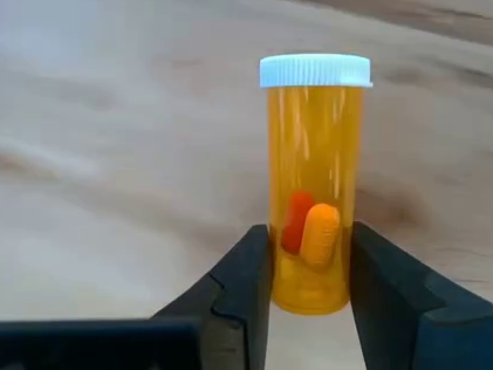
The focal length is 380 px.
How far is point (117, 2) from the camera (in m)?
0.145
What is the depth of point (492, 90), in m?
0.123
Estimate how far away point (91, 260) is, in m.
0.162
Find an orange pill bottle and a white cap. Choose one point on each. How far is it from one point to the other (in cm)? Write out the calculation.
Orange pill bottle: at (316, 84), depth ~ 8.6 cm
White cap: at (287, 69), depth ~ 8.8 cm
Offset in the image plane ~ 0.8 cm
Depth offset = 8.8 - 8.6 = 0.2 cm
Total distance = sqrt(offset in the image plane**2 + depth offset**2) = sqrt(0.8**2 + 0.2**2) = 0.8 cm
